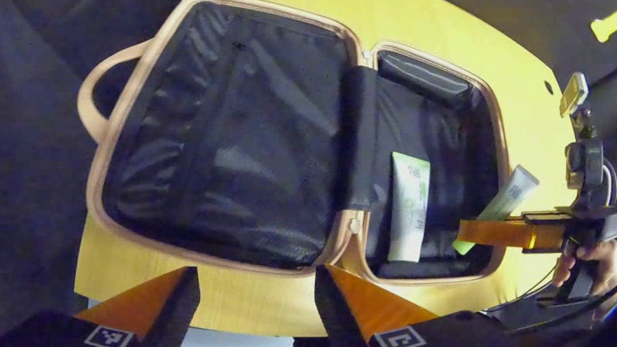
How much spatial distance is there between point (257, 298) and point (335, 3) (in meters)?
0.52

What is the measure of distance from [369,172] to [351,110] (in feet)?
0.25

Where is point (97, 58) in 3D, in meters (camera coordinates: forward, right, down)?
(0.399, -0.413, -0.252)

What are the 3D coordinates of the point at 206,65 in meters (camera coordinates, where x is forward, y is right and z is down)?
(0.257, -0.103, -0.125)

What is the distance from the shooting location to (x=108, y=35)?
0.40 metres

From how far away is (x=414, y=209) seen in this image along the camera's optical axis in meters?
0.32

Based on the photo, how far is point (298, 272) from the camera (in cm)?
21.7

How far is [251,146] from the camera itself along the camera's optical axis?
251 millimetres

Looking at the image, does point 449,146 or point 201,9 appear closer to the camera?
point 201,9

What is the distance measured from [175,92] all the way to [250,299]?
0.25m

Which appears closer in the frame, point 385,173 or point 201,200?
point 201,200

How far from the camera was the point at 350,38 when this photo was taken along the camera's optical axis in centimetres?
30.3

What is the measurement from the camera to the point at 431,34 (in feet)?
1.56

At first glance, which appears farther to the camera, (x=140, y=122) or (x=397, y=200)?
(x=397, y=200)

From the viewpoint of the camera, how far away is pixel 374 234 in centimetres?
31.0

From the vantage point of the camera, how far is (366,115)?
0.27 meters

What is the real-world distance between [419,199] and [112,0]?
66.6 centimetres

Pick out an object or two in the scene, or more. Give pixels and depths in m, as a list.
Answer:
- yellow table [400,1]: 0.475 m
- open suitcase [225,132]: 0.248 m
